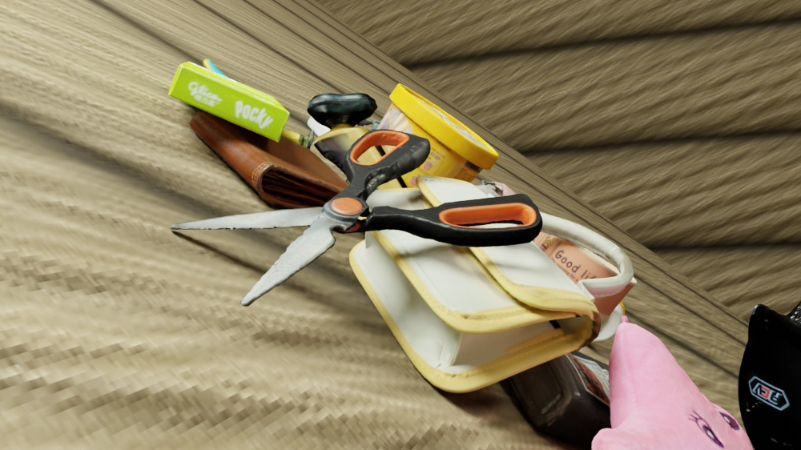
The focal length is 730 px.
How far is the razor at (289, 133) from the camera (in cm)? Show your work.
Opposite edges: (202, 64), (313, 142)
Actual span across the line of sight: about 13.0 cm
Span in the image = sqrt((313 - 202)^2 + (142 - 64)^2) = 136 px
Depth = focal length * actual span / span in the image = 730 * 13.0 / 136 = 69.8 cm
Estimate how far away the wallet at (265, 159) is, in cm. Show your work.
Opposite edges: (199, 111), (319, 206)
Actual span across the line of sight: about 12.2 cm
Span in the image = sqrt((319 - 199)^2 + (206 - 111)^2) = 153 px
Depth = focal length * actual span / span in the image = 730 * 12.2 / 153 = 58.2 cm
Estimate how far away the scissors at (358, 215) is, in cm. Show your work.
Opposite edges: (174, 227), (540, 215)
Actual span across the line of sight: about 22.9 cm
Span in the image = sqrt((540 - 174)^2 + (227 - 215)^2) = 366 px
Depth = focal length * actual span / span in the image = 730 * 22.9 / 366 = 45.7 cm
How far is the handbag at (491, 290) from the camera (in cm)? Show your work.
Opposite edges: (350, 265), (633, 267)
Actual span across the line of sight: about 19.5 cm
Span in the image = sqrt((633 - 350)^2 + (267 - 265)^2) = 283 px
Depth = focal length * actual span / span in the image = 730 * 19.5 / 283 = 50.3 cm
